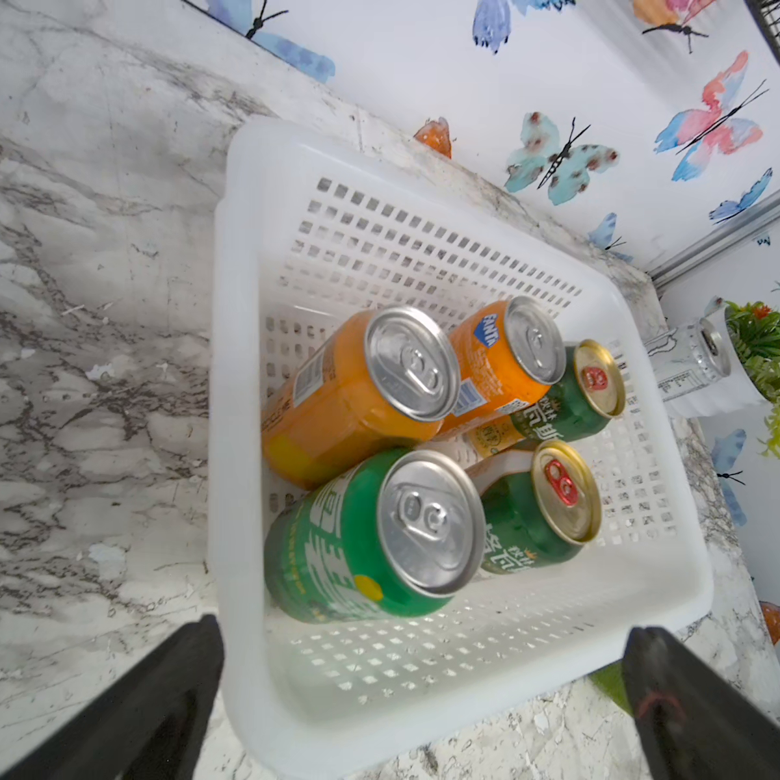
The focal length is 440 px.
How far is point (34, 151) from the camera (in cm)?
24.3
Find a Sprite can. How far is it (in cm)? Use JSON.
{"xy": [374, 548], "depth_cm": 15.7}
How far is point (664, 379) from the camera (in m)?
0.396
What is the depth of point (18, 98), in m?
0.248
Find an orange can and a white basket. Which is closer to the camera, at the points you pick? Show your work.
Orange can: pixel (508, 342), depth ≈ 24.7 cm
White basket: pixel (339, 236), depth ≈ 27.5 cm
Compare the depths: 24.7 < 27.5
Closer to the camera: orange can
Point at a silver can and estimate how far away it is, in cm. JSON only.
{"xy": [690, 361], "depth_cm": 37.4}
